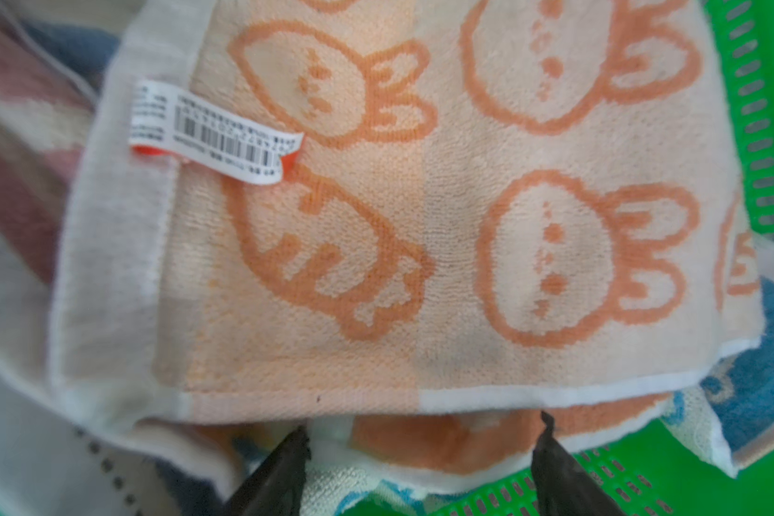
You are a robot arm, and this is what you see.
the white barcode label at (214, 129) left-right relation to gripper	left
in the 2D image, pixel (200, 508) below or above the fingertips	below
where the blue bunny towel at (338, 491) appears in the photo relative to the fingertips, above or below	below
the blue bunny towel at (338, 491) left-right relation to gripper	left
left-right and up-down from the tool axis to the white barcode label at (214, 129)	4.7 cm left; 8.0 cm up
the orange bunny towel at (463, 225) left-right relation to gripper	right
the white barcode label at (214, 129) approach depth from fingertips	2.2 cm
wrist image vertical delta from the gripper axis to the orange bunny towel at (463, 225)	5.5 cm up
